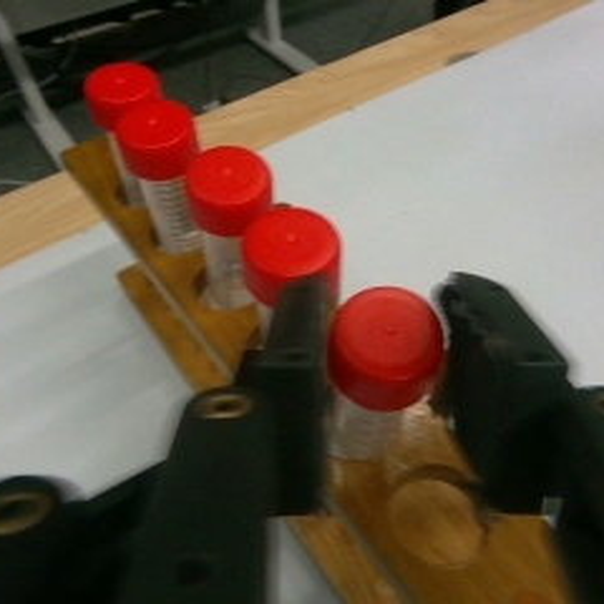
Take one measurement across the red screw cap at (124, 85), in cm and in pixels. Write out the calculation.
Actual size: about 2.1 cm
Edges: (91, 109), (149, 68)
Apparent size = sqrt((149 - 91)^2 + (109 - 68)^2) = 71 px
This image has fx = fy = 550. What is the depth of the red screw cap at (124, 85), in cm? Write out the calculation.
Distance = focal length * actual size / apparent size = 550 * 2.1 / 71 = 16.3 cm
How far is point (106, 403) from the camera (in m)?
0.241
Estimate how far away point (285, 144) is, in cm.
36.5
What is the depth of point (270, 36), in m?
1.724
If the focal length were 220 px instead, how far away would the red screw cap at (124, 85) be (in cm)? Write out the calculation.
Distance = focal length * actual size / apparent size = 220 * 2.1 / 71 = 6.5 cm
